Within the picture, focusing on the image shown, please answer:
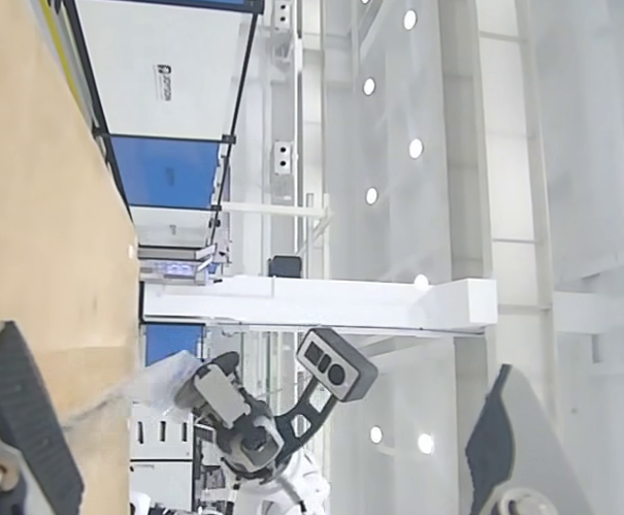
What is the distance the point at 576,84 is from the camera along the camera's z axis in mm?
5312

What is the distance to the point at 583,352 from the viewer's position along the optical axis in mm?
5169

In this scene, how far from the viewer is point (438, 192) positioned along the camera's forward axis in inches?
241.21

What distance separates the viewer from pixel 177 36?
10.131ft

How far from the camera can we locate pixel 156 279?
6193 millimetres

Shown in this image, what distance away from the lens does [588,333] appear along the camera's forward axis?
202.10 inches

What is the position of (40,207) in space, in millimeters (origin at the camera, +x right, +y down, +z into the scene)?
(-81, -16, 143)

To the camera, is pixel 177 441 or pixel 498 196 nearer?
pixel 177 441

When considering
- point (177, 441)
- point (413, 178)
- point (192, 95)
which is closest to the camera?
point (177, 441)

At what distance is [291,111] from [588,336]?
4358 mm

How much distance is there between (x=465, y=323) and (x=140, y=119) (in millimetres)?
3815

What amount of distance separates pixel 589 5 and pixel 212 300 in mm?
4787

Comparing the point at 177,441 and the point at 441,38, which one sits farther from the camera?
the point at 441,38

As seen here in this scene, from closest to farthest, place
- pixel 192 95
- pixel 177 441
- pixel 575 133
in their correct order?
pixel 177 441
pixel 192 95
pixel 575 133

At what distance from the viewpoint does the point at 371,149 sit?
273.91 inches

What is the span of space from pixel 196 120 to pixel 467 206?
3.33 m

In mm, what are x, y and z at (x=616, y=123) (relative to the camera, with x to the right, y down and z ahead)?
(2698, -1174, 4924)

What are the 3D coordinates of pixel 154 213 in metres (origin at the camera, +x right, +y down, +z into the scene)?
(-1.628, -0.473, 5.130)

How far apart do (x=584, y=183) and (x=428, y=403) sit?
291.9 centimetres

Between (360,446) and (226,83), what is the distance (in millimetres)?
5216

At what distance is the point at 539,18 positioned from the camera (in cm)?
571.1

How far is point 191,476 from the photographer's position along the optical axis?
2831 mm

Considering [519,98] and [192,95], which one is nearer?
[192,95]
